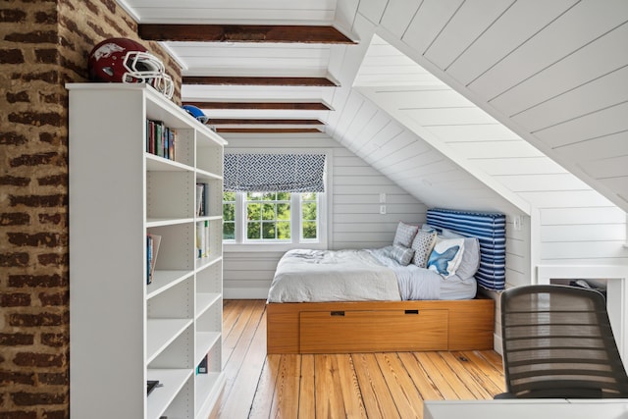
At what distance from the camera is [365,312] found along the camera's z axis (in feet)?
11.2

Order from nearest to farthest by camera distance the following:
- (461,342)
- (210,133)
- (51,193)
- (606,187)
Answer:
(51,193)
(606,187)
(210,133)
(461,342)

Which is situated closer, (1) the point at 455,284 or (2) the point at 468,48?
(2) the point at 468,48

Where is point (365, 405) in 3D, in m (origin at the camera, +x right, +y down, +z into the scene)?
(0.33, 1.25, 2.53)

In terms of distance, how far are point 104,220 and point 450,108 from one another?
7.24 ft

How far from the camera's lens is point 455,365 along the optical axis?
10.4 ft

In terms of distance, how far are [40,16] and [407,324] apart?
320cm

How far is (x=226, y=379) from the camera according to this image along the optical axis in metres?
2.93

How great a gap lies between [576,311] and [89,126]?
207 cm

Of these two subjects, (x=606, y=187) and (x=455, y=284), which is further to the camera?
(x=455, y=284)

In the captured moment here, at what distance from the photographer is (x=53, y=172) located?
1538mm

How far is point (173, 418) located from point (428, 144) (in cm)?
242

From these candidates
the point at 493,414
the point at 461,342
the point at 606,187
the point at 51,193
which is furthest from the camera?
the point at 461,342

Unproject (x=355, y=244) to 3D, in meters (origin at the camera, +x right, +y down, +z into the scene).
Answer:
(0.55, 0.47, 5.24)

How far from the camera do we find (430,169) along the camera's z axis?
11.7 feet

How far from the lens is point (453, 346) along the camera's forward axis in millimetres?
3467

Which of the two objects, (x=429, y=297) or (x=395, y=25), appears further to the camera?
(x=429, y=297)

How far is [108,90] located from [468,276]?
3.13 metres

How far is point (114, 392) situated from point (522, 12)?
2.00m

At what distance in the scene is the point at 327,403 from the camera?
2553mm

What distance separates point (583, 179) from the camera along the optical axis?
199cm

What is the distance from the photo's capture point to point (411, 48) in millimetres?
1874

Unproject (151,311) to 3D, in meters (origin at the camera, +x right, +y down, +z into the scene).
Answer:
(-0.92, 0.58, 2.23)
